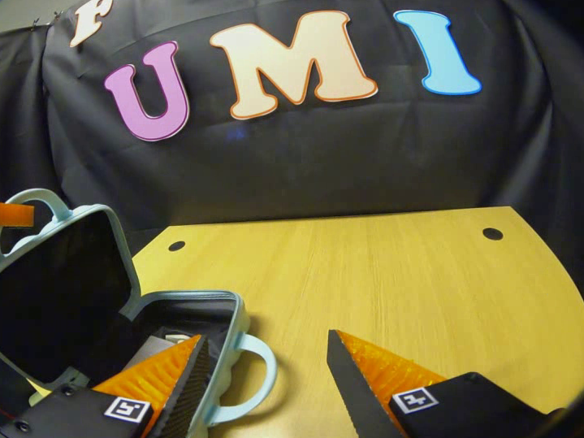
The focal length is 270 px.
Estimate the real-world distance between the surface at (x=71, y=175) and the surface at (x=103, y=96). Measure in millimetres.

392 mm.

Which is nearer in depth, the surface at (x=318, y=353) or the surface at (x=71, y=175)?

The surface at (x=318, y=353).

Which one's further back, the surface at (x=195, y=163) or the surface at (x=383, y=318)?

The surface at (x=195, y=163).

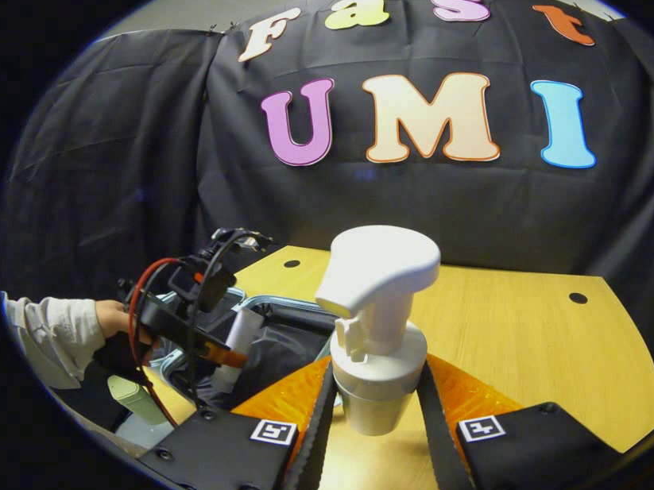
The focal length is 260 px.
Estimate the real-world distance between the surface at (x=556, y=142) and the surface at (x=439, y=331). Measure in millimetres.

646 mm.

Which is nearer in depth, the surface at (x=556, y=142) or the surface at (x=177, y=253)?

The surface at (x=556, y=142).

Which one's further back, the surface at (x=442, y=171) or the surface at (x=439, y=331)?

The surface at (x=442, y=171).

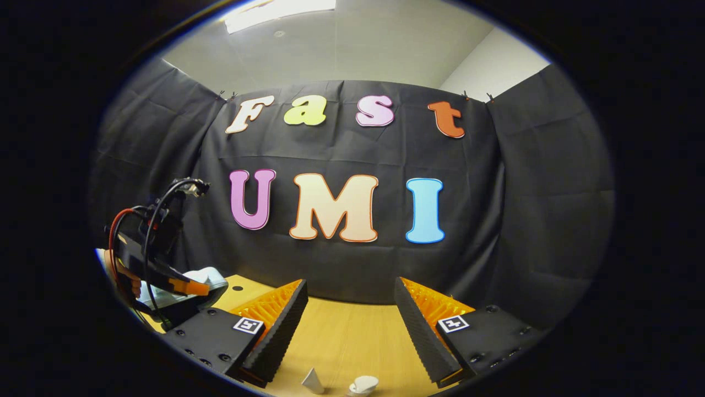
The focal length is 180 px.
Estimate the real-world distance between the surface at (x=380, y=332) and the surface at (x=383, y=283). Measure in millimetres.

261 mm.

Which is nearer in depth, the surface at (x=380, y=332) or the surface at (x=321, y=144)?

The surface at (x=380, y=332).

